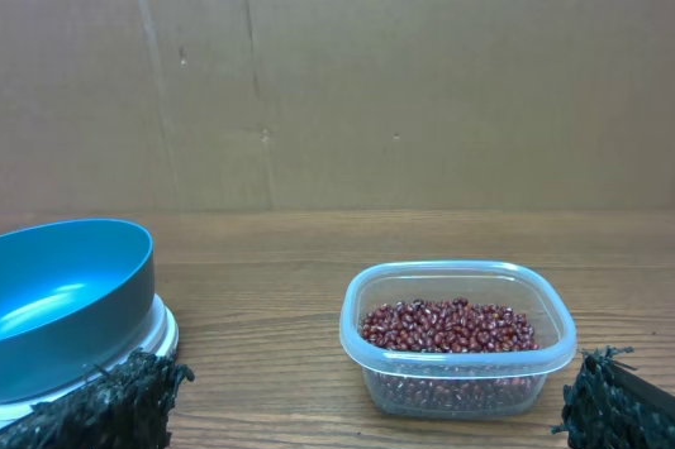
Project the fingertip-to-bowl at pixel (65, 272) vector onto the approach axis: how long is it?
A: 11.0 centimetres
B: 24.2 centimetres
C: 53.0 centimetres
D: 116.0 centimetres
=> B
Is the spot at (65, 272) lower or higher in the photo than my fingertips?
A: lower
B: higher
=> B
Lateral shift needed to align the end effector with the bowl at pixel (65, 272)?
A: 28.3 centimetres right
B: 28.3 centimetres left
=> B
